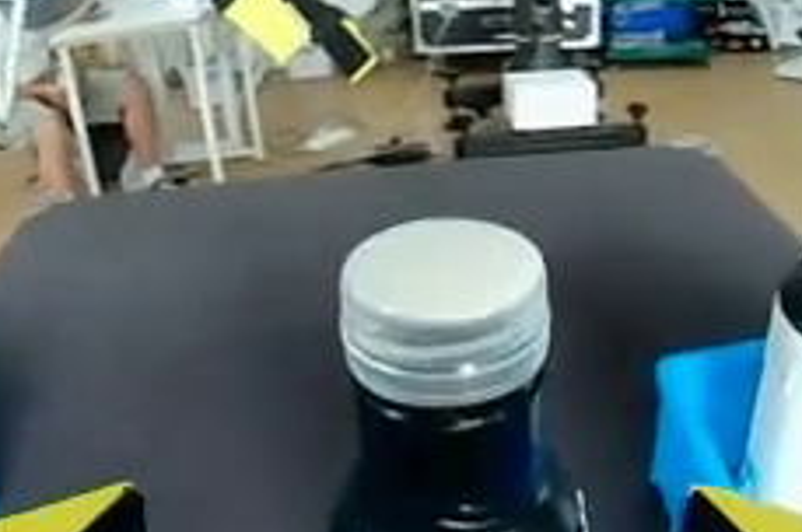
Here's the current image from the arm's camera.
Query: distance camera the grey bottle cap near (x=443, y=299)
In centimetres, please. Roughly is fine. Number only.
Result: 13
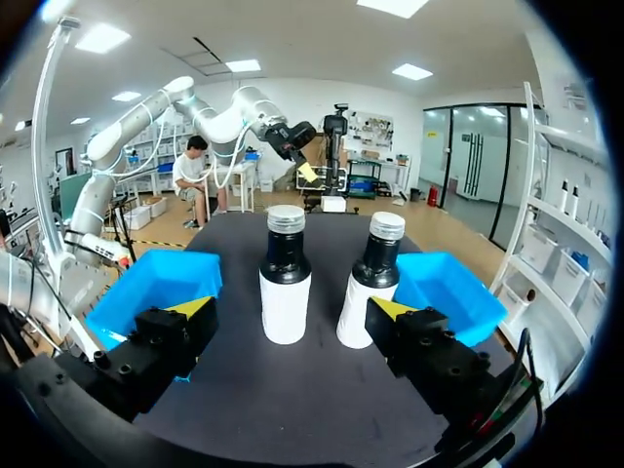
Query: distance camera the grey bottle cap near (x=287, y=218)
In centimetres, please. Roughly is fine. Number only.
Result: 20
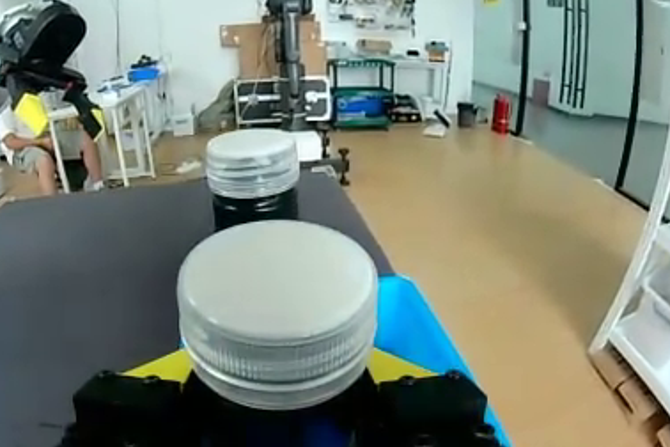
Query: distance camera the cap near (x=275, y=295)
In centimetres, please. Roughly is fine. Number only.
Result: 8
